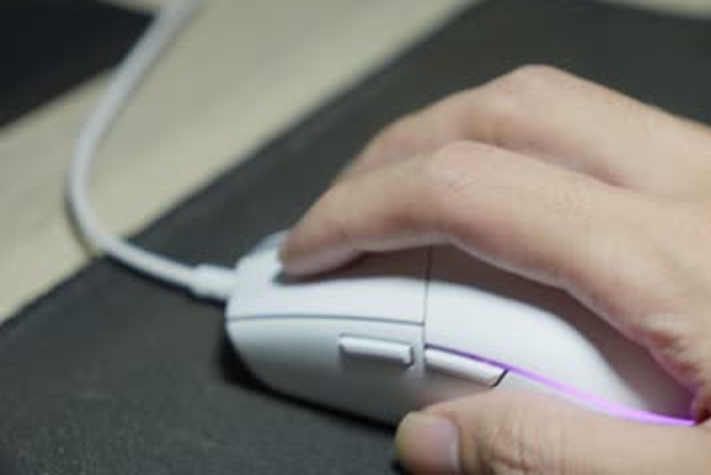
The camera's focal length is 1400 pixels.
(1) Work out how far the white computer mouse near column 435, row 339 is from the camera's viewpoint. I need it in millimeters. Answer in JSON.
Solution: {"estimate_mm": 324}
